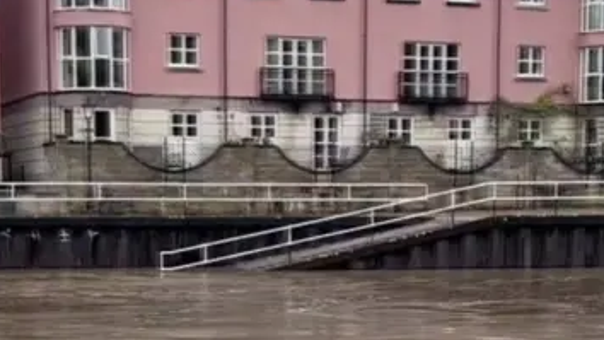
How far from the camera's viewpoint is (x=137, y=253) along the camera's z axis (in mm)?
31458

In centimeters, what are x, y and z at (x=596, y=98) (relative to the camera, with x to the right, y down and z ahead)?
(1222, -298, 4832)

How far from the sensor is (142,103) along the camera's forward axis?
43.4 m

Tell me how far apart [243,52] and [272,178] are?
25.6 feet

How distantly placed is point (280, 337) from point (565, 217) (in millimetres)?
17167

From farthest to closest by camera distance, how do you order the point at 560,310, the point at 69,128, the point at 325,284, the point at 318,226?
the point at 69,128
the point at 318,226
the point at 325,284
the point at 560,310

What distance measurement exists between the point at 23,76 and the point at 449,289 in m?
24.9

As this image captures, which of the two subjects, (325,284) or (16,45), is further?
(16,45)

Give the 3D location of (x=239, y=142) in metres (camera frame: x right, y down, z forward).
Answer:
(-2.10, -0.92, 39.43)

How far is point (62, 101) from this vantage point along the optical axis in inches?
1662

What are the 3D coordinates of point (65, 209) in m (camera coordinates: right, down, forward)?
(-6.61, 1.10, 32.71)

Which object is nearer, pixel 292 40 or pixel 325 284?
pixel 325 284

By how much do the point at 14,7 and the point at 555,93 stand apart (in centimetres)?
2209

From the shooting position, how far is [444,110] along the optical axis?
153 feet

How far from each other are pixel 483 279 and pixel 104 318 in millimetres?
11817

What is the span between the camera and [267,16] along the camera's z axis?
148 ft

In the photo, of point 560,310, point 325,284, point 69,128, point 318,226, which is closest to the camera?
point 560,310

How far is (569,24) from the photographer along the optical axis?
48664 millimetres

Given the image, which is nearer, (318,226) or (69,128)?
(318,226)

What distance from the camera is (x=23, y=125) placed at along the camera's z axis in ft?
148

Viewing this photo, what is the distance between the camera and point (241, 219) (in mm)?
31948

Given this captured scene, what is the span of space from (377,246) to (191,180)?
9.64 meters

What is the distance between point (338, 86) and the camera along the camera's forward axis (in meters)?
45.7
